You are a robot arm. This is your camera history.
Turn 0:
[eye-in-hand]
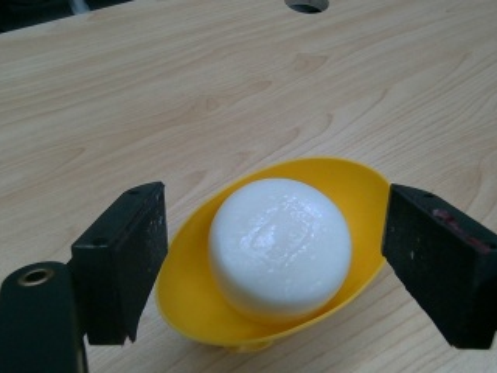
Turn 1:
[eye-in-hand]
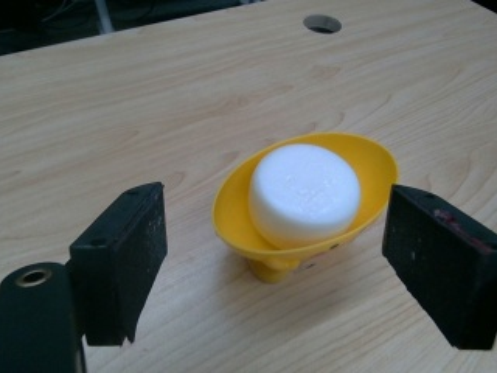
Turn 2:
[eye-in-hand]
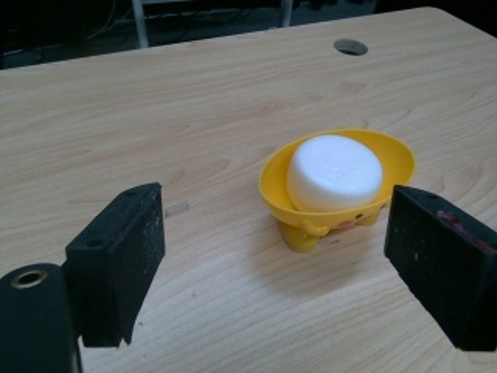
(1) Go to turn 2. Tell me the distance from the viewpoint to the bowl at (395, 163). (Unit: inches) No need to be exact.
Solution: It's roughly 10 inches from the lens.
